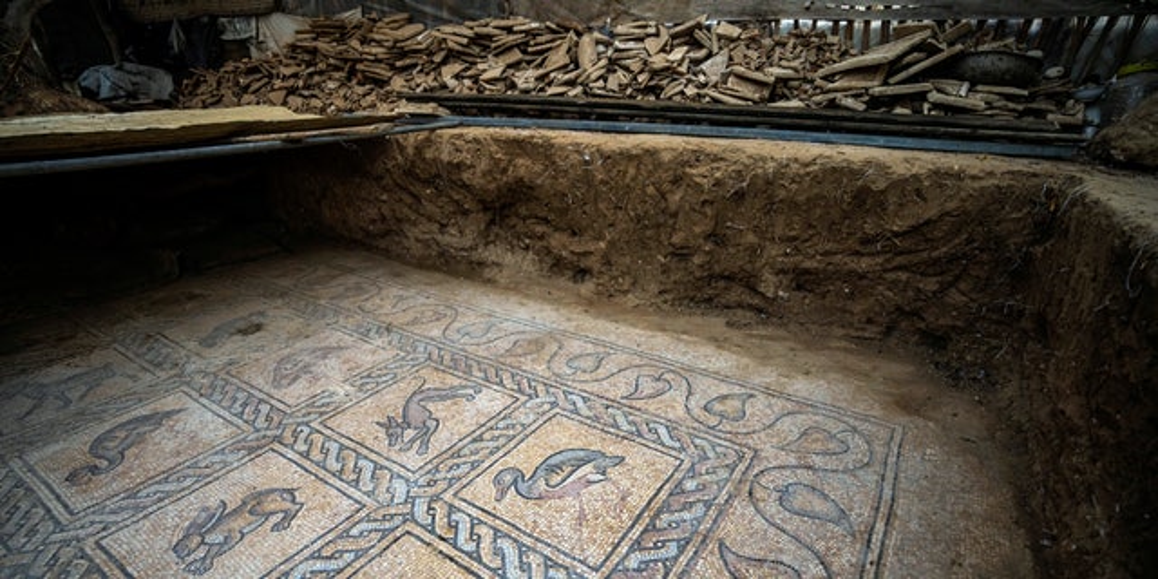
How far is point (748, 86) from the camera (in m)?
3.610
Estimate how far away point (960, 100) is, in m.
3.027
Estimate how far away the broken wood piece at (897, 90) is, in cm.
322.2
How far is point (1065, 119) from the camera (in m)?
2.732
